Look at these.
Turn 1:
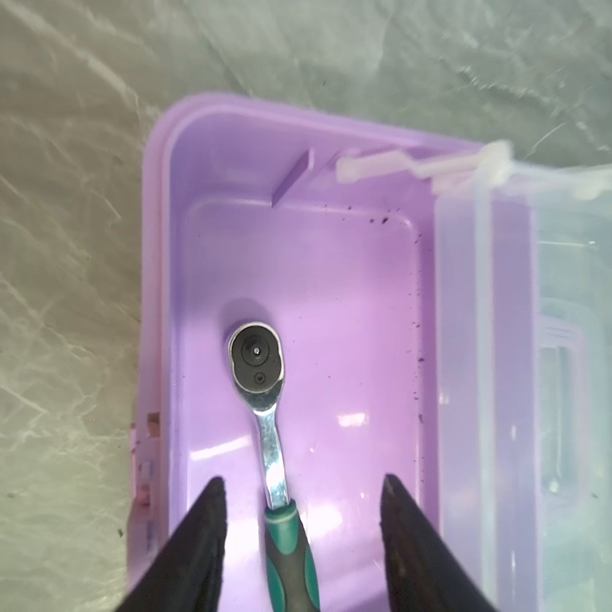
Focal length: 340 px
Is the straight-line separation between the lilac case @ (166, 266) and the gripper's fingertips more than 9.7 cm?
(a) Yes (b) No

(b)

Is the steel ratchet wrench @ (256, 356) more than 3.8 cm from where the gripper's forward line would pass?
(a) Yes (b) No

(b)

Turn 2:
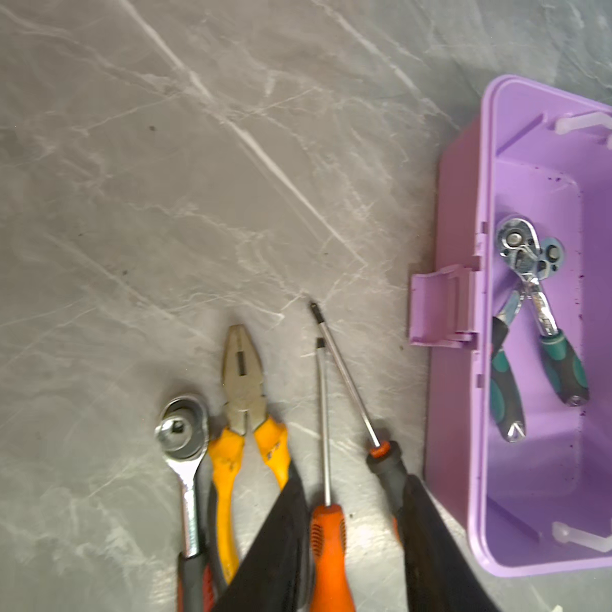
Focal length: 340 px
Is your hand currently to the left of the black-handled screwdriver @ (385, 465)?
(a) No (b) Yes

(b)

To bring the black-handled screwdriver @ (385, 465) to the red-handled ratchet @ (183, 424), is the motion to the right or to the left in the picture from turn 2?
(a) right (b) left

(b)

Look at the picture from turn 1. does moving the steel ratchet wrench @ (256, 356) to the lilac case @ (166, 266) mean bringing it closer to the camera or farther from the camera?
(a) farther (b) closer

(b)

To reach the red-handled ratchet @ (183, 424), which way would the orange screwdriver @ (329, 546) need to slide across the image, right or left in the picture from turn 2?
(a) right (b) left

(b)

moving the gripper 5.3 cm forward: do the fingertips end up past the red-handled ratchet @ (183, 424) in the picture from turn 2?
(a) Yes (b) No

(b)

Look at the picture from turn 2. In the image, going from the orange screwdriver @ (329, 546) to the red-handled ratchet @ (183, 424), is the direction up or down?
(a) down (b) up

(b)

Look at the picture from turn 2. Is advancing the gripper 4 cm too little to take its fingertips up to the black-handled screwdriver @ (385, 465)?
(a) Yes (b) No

(a)

